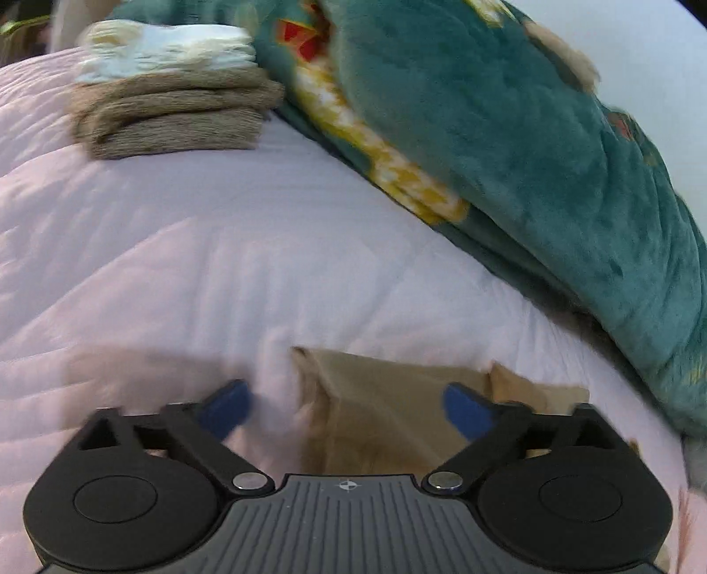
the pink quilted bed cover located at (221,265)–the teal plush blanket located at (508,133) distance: 0.24 m
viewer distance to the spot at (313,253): 0.23 m
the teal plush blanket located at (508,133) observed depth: 0.22 m
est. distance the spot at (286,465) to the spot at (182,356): 0.07 m
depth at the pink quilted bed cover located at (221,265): 0.19 m
